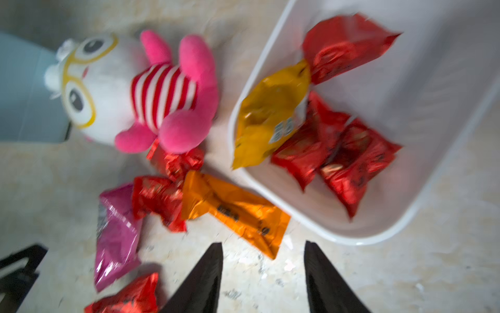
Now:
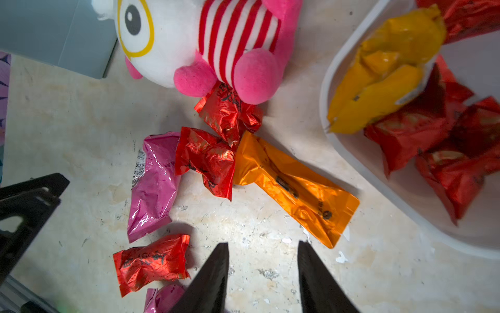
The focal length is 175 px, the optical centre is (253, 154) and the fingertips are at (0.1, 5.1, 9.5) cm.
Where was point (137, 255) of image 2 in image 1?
[107, 303]
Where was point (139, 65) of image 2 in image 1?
[87, 134]
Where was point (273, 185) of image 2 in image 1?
[219, 213]
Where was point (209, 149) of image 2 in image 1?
[163, 191]
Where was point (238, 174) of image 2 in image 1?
[186, 209]
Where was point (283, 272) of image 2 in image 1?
[245, 290]
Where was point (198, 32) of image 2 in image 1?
[131, 103]
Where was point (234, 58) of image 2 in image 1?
[163, 118]
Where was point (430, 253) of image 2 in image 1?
[355, 246]
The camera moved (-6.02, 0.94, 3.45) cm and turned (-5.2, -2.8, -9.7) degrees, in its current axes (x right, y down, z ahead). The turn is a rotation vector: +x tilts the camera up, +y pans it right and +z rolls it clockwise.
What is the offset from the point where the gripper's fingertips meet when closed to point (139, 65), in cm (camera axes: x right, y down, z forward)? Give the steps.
Same point in image 1: (87, 134)
Lens distortion: small
With the camera's turn undone = (87, 134) rotated by (5.2, 2.8, 9.7) degrees = (106, 92)
Parallax in x = 106 - 139 = -33 px
Pixels from centre = 106 - 253 = -147 px
Depth = (focal length · move right - pixels from centre · move ahead) / parallax = (175 · (-6.02) - (-147) · 3.45) / (-33) = (-1053.5 - (-507.15)) / (-33) = -546.35 / (-33) = 16.6 cm
Right of the camera ≈ -10.9 cm
Down from the camera ≈ -7.8 cm
From the fingertips = (right, down, depth) - fingertips = (-10.9, -7.8, 16.6) - (0.1, 5.1, 9.5) = (-11.0, -12.9, 7.1) cm
Between the fingers? no
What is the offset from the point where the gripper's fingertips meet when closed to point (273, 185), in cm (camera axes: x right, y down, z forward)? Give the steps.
Same point in image 1: (219, 213)
Lens distortion: small
With the camera's turn undone = (219, 213) rotated by (5.2, 2.8, 9.7) degrees = (221, 190)
Parallax in x = 221 - 273 = -52 px
Pixels from centre = 221 - 253 = -32 px
Depth = (focal length · move right - pixels from centre · move ahead) / parallax = (175 · (-6.02) - (-32) · 3.45) / (-52) = (-1053.5 - (-110.4)) / (-52) = -943.1 / (-52) = 18.1 cm
Right of the camera ≈ 2.1 cm
Down from the camera ≈ 3.0 cm
From the fingertips = (right, down, depth) - fingertips = (2.1, 3.0, 18.1) - (0.1, 5.1, 9.5) = (2.0, -2.1, 8.6) cm
Between the fingers? no
